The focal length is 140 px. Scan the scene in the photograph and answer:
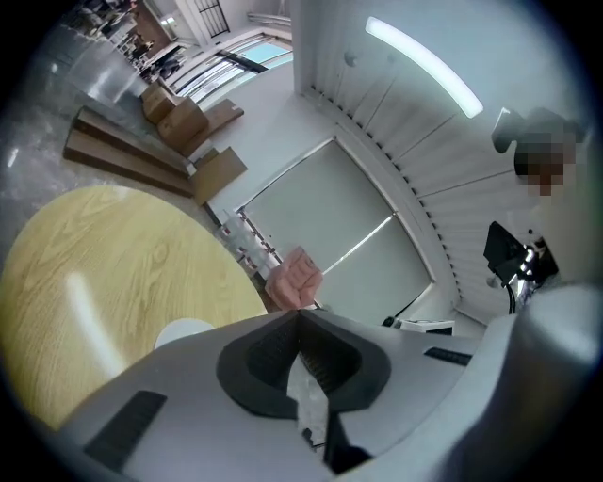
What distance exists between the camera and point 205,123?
5.439ft

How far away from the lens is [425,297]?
7.065 feet

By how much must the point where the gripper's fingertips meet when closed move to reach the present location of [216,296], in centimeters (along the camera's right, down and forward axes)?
(-21.0, 8.2, 20.1)

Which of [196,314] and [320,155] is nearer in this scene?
[196,314]

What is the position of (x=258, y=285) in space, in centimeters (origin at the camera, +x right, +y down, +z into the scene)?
(-56.9, 64.1, 195.8)

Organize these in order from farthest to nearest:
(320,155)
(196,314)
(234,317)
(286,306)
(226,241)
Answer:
(320,155)
(226,241)
(286,306)
(234,317)
(196,314)

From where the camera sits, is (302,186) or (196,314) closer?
(196,314)

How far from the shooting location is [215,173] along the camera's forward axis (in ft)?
6.442

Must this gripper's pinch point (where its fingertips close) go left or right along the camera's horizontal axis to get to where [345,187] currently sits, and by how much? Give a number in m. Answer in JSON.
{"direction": "right", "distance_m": 0.758}

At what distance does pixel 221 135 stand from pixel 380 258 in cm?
349.9

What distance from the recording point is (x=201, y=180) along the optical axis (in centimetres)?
193.7

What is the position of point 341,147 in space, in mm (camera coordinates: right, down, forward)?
(748, -1630, 2150)

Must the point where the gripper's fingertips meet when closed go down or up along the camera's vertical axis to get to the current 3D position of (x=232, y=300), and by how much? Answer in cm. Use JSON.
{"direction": "down", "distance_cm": 11.0}

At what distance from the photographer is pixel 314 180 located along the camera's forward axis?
2175 mm

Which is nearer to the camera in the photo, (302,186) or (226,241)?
(226,241)

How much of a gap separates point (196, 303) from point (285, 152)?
7.678 feet

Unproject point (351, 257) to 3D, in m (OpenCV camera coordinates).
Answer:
(0.877, 0.267, 2.241)

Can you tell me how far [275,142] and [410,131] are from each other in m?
1.922

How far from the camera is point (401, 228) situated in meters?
2.221

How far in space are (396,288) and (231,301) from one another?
286.3 cm

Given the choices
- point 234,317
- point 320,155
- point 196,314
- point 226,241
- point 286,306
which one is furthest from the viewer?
point 320,155

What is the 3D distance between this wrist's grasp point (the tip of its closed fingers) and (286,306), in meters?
1.619

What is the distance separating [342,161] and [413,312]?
10.247ft

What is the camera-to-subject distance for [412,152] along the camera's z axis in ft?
4.637

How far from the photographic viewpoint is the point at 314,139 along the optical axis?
79.31 inches

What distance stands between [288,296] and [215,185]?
1952 millimetres

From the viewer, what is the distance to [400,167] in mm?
1792
